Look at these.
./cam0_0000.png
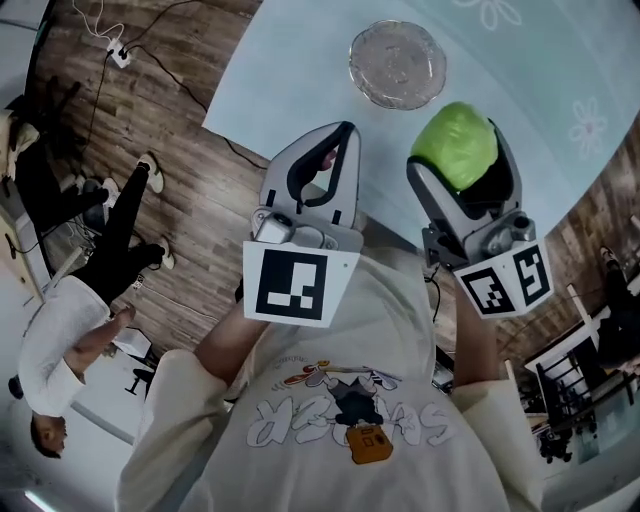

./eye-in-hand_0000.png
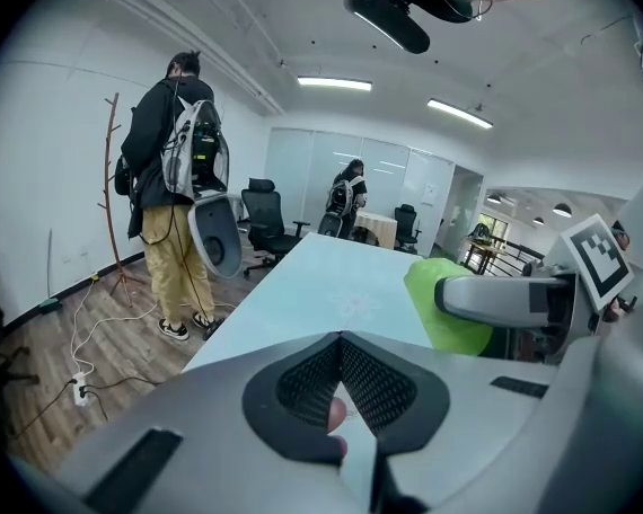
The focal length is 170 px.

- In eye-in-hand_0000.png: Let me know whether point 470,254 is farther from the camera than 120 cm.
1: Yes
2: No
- 1: Yes
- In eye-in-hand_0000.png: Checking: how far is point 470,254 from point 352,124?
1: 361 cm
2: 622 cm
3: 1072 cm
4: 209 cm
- 1: 361 cm
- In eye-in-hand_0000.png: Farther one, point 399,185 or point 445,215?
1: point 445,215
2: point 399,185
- 1: point 445,215
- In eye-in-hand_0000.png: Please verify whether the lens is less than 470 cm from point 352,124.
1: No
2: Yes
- 2: Yes
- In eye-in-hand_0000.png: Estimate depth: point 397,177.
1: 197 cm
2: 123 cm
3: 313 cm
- 3: 313 cm
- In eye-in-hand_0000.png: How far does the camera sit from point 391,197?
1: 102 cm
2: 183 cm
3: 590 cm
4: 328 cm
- 4: 328 cm
